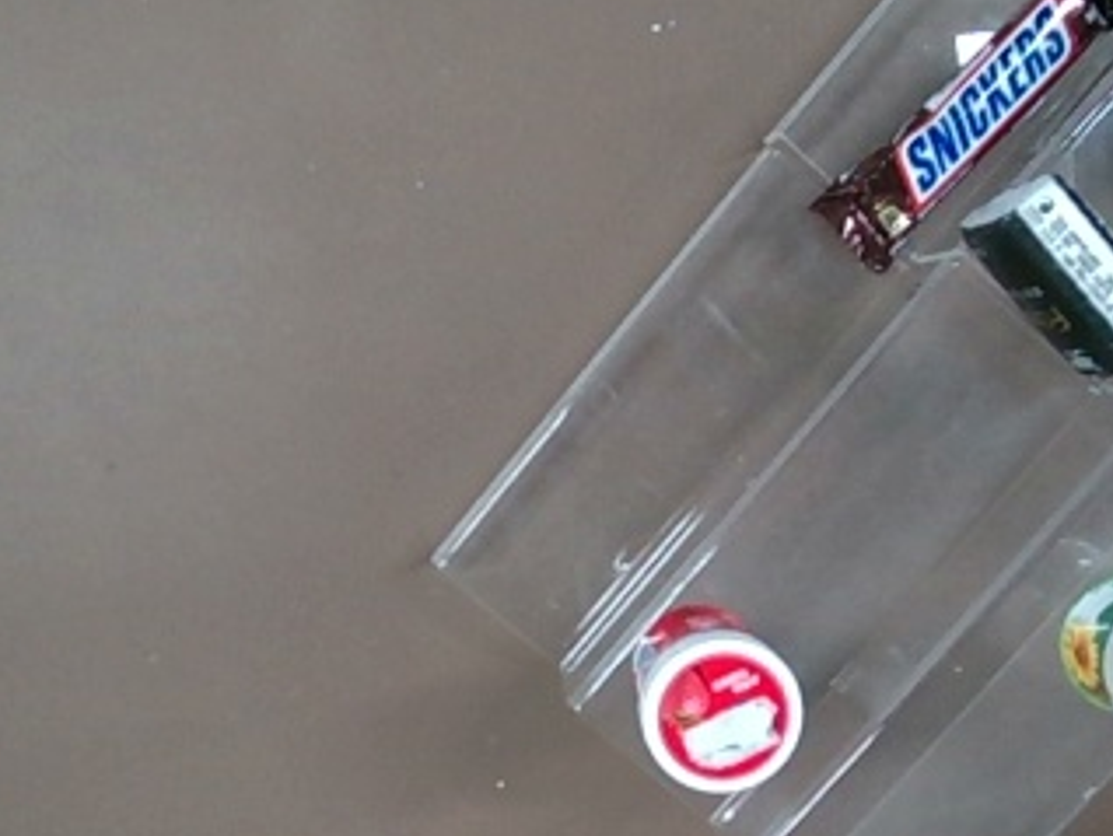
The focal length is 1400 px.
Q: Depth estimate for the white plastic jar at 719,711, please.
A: ~413 mm
